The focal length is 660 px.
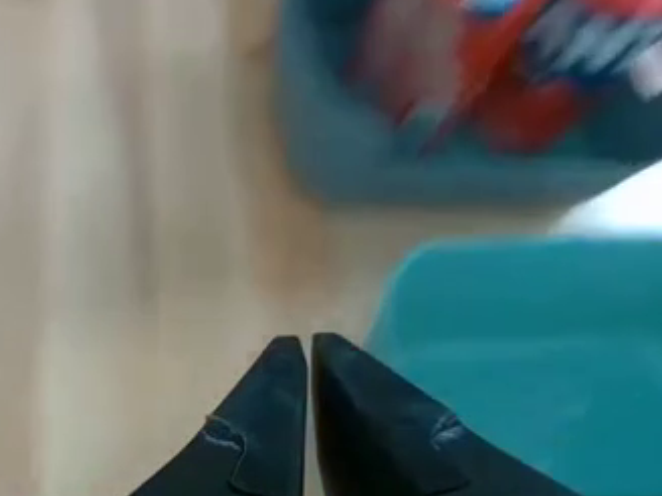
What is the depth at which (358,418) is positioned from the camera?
0.077 metres

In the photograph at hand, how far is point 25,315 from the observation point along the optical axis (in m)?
0.257

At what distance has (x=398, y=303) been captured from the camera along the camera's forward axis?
246 millimetres

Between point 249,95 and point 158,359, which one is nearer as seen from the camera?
point 158,359

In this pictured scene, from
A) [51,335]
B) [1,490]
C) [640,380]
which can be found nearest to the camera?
[1,490]

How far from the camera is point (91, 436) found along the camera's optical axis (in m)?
0.243

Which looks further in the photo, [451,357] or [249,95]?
[249,95]

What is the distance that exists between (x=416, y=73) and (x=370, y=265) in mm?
91

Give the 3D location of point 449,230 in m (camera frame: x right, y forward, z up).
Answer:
(0.059, 0.345, 0.009)

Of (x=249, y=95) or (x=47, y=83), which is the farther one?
(x=249, y=95)

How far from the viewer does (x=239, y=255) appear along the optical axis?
11.87 inches

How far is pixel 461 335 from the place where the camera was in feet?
0.971

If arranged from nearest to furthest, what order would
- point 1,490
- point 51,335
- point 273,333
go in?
point 1,490
point 51,335
point 273,333

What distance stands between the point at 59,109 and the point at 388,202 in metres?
0.167

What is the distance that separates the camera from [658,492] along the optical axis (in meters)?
0.304

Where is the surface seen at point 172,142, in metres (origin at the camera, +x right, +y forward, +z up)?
(-0.079, 0.319, 0.052)

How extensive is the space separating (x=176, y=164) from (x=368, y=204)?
0.316 feet

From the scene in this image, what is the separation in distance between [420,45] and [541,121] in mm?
98

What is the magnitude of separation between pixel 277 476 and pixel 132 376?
8.47 inches

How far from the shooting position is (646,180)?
409 mm

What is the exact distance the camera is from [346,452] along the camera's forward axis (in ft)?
0.270

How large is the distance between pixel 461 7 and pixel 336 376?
0.209 metres

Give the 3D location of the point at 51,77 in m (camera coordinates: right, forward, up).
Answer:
(-0.139, 0.315, 0.085)
